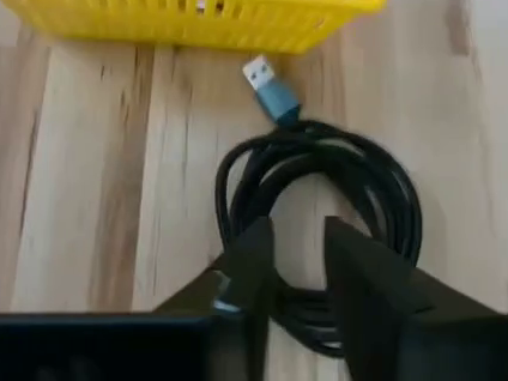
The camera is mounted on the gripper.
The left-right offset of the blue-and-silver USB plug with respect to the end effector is 0.7 centimeters left.
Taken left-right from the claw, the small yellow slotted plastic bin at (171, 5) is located 4.8 centimeters left.
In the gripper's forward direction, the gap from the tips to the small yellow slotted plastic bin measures 6.3 centimeters.
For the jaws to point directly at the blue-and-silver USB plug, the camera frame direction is up.
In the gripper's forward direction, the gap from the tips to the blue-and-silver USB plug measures 9.1 centimeters.
